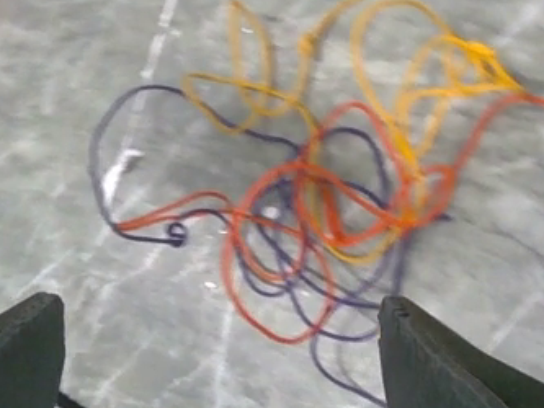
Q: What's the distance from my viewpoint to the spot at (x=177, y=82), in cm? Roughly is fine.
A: Roughly 33 cm from the viewpoint.
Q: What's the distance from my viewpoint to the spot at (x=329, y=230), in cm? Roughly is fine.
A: Roughly 30 cm from the viewpoint.
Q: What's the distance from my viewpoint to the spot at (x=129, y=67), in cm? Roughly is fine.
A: Roughly 34 cm from the viewpoint.
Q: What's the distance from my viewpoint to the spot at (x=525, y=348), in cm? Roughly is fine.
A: Roughly 27 cm from the viewpoint.
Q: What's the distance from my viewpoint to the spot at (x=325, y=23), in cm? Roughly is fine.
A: Roughly 30 cm from the viewpoint.
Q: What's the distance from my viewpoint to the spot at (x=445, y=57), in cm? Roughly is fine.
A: Roughly 28 cm from the viewpoint.
